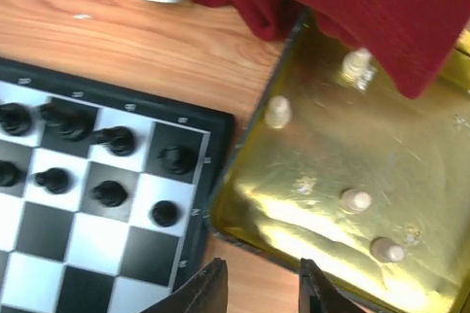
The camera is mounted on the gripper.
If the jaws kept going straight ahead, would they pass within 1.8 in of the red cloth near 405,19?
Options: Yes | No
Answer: No
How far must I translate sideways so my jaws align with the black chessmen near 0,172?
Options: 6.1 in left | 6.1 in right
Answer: 6.1 in left
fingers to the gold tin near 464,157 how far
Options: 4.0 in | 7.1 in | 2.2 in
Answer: 7.1 in
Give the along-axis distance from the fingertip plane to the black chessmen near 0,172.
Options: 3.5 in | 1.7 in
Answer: 3.5 in
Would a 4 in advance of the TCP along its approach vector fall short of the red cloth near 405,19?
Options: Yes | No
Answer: No
